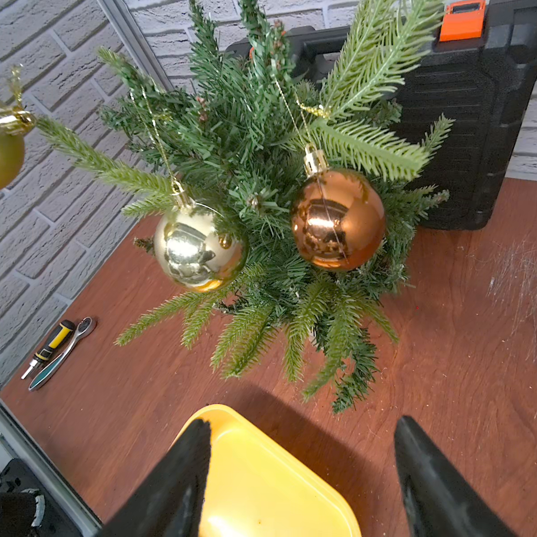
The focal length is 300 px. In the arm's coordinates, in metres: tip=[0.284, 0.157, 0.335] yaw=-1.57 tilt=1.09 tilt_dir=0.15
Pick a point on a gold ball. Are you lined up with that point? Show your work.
Gold ball: pixel (337, 209)
Spot straight below the gripper: (380, 473)
Gap right in the picture: about 0.016 m, after correcting for the viewing angle (in raw pixels, the point is left of the landing spot)
Gap up in the picture: about 0.085 m
Picture right, in the arm's axes = (cos(yaw), sin(yaw)) = (cos(-1.57), sin(-1.57)) = (0.001, -1.000)
Picture up, in the arm's axes = (-sin(yaw), cos(yaw)) = (1.000, 0.001)
Move = gap right * picture right + gap up * picture up = 0.016 * (0.001, -1.000) + 0.085 * (1.000, 0.001) = (0.085, -0.016) m
Target = tip + move = (0.284, 0.157) + (0.085, -0.016) = (0.369, 0.141) m
Length of the move = sqrt(0.085^2 + (-0.016)^2) = 0.086 m
Lined up (within 0.02 m)? 0.086 >= 0.02, so no
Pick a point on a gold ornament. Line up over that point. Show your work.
Gold ornament: pixel (200, 256)
Spot straight below the gripper: (380, 473)
Gap right in the picture: about -0.070 m
Gap up in the picture: about 0.092 m
Picture right, in the arm's axes = (cos(yaw), sin(yaw)) = (cos(-1.57), sin(-1.57)) = (0.001, -1.000)
Picture up, in the arm's axes = (-sin(yaw), cos(yaw)) = (1.000, 0.001)
Move = gap right * picture right + gap up * picture up = -0.070 * (0.001, -1.000) + 0.092 * (1.000, 0.001) = (0.092, 0.070) m
Target = tip + move = (0.284, 0.157) + (0.092, 0.070) = (0.376, 0.227) m
Length of the move = sqrt(0.092^2 + 0.070^2) = 0.116 m
Lined up already (within 0.02 m)? 0.116 >= 0.02, so no
